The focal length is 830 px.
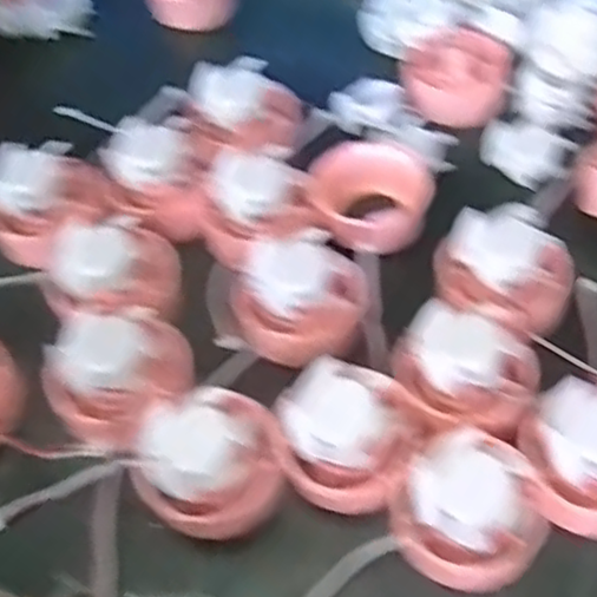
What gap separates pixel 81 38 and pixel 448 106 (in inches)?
9.34

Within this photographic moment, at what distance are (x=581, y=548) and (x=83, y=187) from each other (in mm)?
282

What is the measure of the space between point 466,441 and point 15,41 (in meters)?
0.354

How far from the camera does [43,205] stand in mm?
411

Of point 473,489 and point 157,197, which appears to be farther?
point 157,197

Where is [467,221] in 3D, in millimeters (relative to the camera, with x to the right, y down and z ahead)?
(74, -34, 360)

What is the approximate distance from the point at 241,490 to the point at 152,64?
0.336 meters

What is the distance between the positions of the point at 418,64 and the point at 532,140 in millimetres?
78

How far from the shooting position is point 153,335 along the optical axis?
347 millimetres

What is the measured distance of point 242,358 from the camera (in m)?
0.362

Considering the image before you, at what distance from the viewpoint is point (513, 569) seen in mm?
301

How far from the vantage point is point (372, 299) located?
372 mm

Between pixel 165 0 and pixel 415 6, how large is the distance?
0.144m

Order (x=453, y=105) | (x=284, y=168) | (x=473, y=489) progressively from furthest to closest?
(x=453, y=105) → (x=284, y=168) → (x=473, y=489)

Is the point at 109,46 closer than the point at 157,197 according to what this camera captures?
No

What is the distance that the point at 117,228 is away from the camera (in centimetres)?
38.4

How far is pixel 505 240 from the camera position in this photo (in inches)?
14.03

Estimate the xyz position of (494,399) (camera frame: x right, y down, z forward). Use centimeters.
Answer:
(7.9, 4.1, 33.0)

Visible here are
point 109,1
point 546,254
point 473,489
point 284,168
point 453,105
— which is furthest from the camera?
point 109,1

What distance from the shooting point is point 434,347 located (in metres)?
0.336

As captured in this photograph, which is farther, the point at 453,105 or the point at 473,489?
the point at 453,105

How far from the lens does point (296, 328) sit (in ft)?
1.181

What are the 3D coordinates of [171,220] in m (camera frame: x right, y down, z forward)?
(-0.060, -0.038, 0.408)
